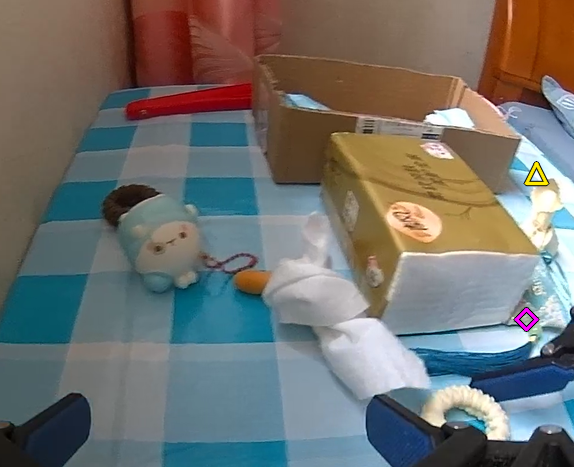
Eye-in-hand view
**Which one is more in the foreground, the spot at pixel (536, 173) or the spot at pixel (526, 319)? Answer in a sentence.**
Between the spot at pixel (536, 173) and the spot at pixel (526, 319), the one more in the foreground is the spot at pixel (526, 319).

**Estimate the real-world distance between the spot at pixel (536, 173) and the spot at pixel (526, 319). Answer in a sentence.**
A string stretched from the spot at pixel (536, 173) to the spot at pixel (526, 319) would measure 0.288 m.

